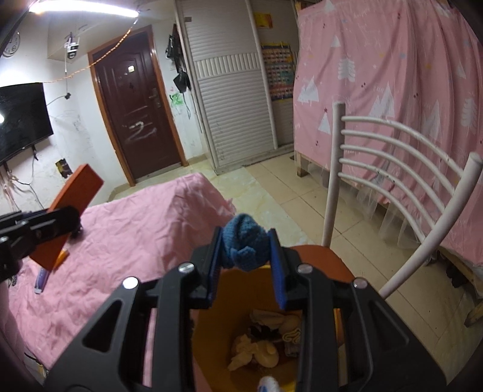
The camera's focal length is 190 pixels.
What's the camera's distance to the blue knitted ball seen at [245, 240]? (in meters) Estimated at 0.100 meters.
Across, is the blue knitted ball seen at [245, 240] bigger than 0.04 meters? no
